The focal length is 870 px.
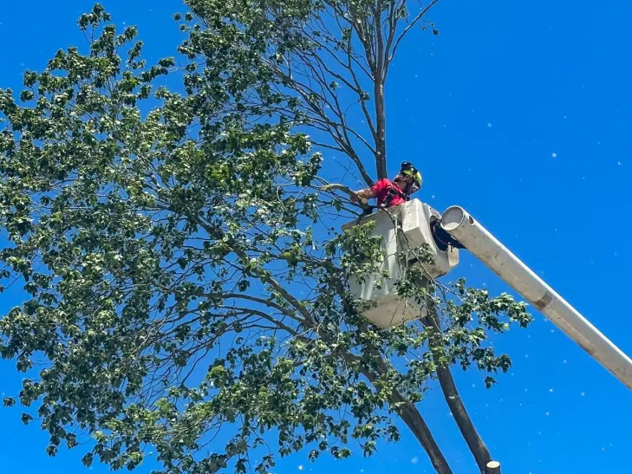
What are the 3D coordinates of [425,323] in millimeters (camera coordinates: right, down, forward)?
(1247, 990, 9945)

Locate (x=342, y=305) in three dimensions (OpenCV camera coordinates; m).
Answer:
(0.28, 0.73, 9.23)

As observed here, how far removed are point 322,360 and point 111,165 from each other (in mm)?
3233

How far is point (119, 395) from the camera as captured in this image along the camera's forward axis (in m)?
9.78

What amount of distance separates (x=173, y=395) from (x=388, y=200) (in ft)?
10.5

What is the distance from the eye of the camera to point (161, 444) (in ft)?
28.9

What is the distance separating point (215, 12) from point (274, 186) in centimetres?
337

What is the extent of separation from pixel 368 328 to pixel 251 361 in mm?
1354

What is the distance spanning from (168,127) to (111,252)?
6.25 ft

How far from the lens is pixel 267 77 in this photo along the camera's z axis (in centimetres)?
1127

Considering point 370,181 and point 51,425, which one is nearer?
point 51,425

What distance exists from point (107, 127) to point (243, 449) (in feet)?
13.0

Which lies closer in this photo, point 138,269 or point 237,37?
point 138,269

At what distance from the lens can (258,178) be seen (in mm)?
9098

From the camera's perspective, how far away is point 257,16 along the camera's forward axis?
11443mm

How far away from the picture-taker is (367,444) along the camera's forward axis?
878 cm

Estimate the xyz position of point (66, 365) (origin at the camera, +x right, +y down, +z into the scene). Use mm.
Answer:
(-2760, 1418, 9660)

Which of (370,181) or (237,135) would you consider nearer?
(237,135)

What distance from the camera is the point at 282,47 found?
39.0 feet

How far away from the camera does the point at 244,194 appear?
8.97m

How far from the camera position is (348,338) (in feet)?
29.4
